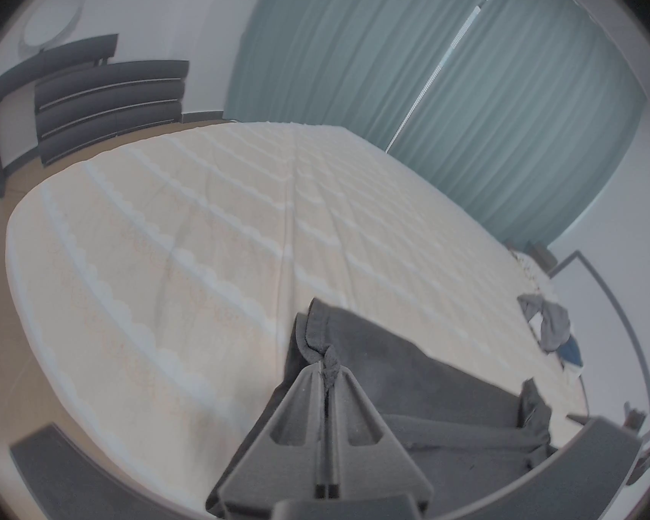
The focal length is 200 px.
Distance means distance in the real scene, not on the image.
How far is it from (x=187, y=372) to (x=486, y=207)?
190.8 cm

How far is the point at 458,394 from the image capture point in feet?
0.57

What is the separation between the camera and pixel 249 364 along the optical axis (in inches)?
5.25

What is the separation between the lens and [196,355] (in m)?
0.12

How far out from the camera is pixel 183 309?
0.446 ft

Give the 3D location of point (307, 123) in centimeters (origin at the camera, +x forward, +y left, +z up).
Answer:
(148.0, 14.5, 115.7)

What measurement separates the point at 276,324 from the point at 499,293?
25.18 inches

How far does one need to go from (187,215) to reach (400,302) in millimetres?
289

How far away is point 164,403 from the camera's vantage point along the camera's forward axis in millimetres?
87

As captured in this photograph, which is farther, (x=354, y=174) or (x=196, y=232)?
(x=354, y=174)

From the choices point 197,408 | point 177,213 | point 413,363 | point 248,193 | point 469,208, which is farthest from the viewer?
point 469,208

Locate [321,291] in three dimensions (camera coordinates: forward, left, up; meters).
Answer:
(0.210, 0.004, -0.034)

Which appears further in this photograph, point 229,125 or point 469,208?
point 469,208

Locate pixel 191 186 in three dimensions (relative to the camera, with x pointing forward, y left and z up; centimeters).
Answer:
(23.4, 18.5, 10.3)

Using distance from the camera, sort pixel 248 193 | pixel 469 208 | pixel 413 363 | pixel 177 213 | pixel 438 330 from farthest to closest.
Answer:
pixel 469 208
pixel 248 193
pixel 438 330
pixel 177 213
pixel 413 363

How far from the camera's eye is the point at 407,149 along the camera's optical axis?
1304mm

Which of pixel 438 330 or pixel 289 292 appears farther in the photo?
pixel 438 330

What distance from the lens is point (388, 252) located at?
0.32 meters

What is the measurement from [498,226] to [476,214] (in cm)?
23.9

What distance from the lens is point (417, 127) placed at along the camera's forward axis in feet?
3.91

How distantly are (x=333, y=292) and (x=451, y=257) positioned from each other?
1.240 feet

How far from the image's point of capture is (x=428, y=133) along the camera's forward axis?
1186 mm

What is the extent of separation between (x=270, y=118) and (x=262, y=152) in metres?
1.66
